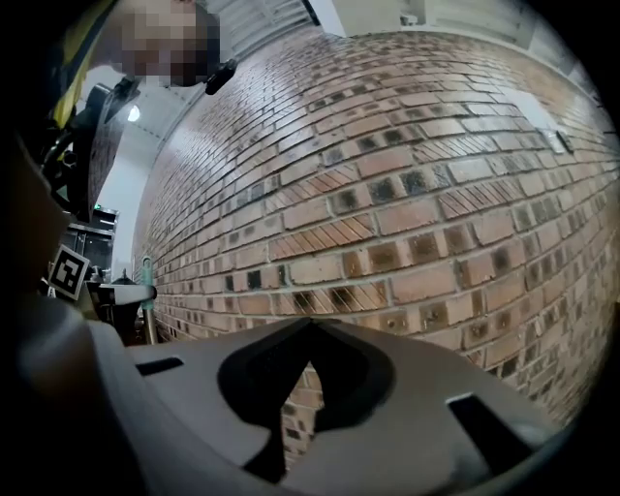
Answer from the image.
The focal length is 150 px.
In the actual world, the spot at [228, 158] is how far from the spot at [196, 333]? Give it in millimetres. Number only.
Answer:
724
From where this photo was taken, how far away is the spot at [413, 255]? Give it in millimetres. Number only.
Answer:
220
Looking at this photo, what's the depth of the spot at [437, 236]? Give it in millimetres. Number only.
Answer:
206
Tell me: the spot at [339, 166] or the spot at [228, 158], which is nearer the camera?
Answer:
spot at [339, 166]
Quick sanity check: the spot at [293, 257] more than 650 mm out from the camera?
Answer:
no
Of the two, the spot at [196, 333] and the spot at [342, 216], which one is farther back?
Answer:
spot at [196, 333]
If I drew a straight line from the spot at [342, 216] to the spot at [293, 257], how long would it be? Give it in millimetres. Number only.
Answer:
134
Estimate the true distance between the spot at [437, 236] and the spot at [413, 255]. Give it in millimetres. Number only.
Answer:
56
